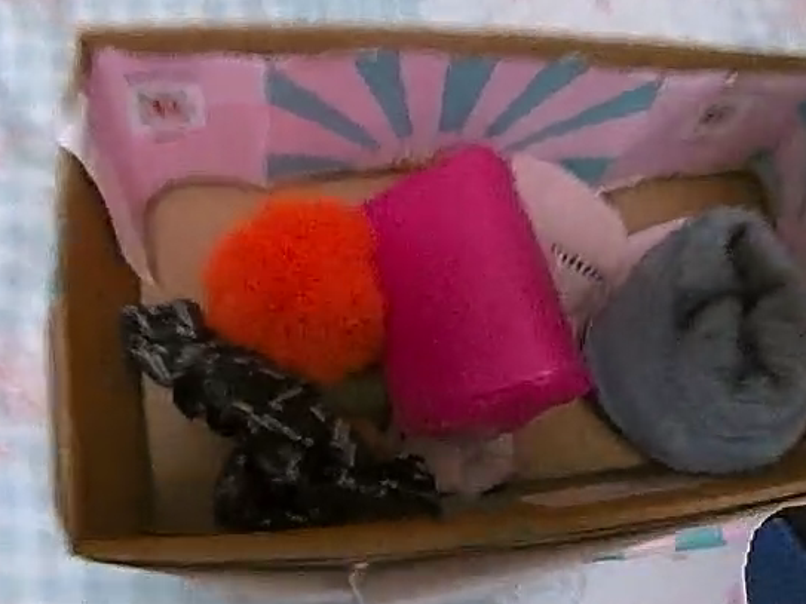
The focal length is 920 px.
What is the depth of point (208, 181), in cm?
35.8
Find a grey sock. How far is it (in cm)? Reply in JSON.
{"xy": [708, 349], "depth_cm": 27.6}
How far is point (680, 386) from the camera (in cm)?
28.4
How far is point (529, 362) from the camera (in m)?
0.297
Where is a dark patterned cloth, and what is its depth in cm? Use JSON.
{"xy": [296, 469], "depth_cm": 28.9}
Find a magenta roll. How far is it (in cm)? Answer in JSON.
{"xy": [478, 342], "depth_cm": 30.4}
